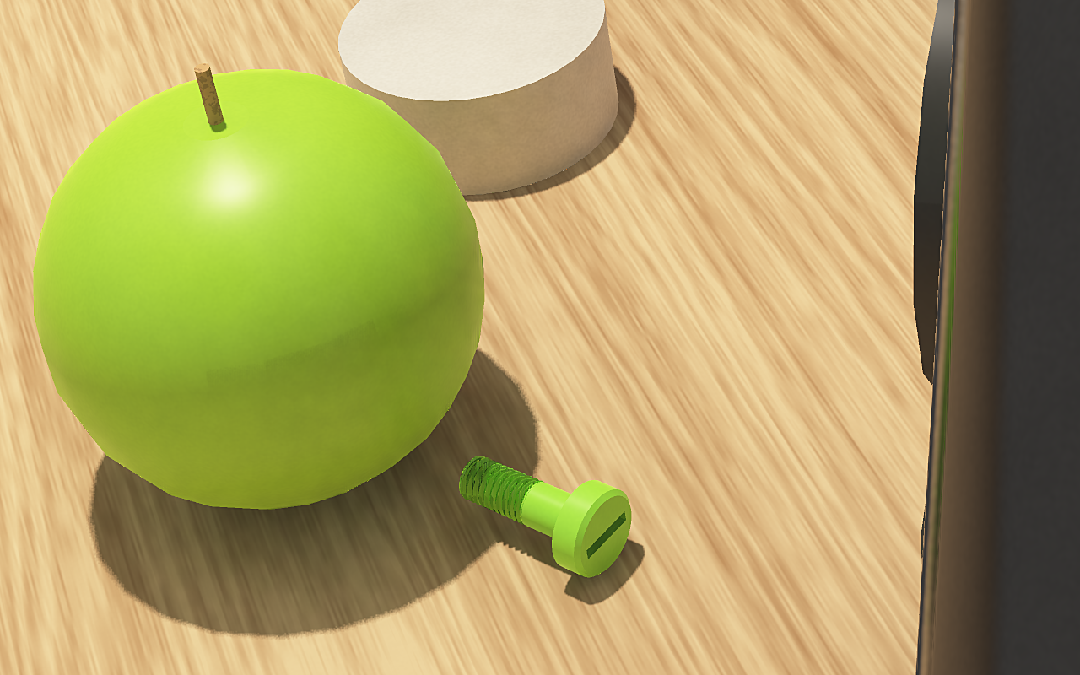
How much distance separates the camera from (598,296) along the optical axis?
0.47m

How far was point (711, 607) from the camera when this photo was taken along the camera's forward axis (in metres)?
0.41

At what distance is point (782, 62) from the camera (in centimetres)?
52.0

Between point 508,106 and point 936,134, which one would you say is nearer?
point 936,134

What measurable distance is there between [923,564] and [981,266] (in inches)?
1.06

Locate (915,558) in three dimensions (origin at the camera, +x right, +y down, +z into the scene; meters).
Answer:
(0.060, 0.036, 0.407)

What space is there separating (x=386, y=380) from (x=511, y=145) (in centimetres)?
10.2

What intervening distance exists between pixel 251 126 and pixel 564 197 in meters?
0.10

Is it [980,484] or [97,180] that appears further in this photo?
[97,180]

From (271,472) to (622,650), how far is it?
63 mm

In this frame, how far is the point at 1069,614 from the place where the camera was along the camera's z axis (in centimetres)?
18.7

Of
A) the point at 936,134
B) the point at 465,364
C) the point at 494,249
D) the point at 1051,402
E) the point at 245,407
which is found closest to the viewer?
the point at 1051,402

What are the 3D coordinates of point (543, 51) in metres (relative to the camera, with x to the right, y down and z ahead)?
(0.001, -0.056, 0.493)

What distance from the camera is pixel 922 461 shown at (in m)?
0.42

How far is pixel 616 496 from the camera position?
16.08 inches

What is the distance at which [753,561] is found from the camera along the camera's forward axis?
411mm

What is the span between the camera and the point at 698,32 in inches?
20.98
